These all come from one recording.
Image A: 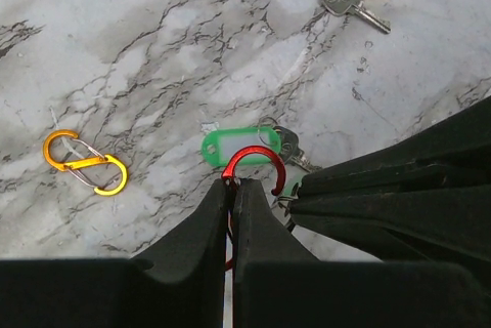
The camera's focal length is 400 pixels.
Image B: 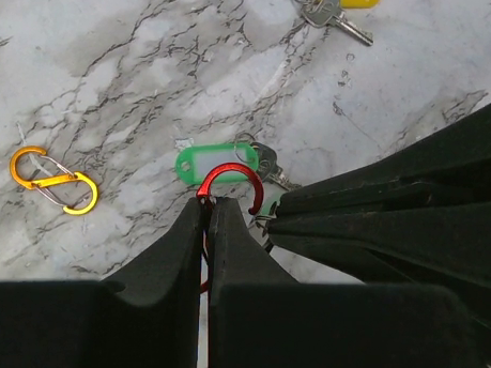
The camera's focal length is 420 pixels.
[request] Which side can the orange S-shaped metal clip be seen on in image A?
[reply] left
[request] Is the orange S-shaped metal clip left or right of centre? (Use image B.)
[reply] left
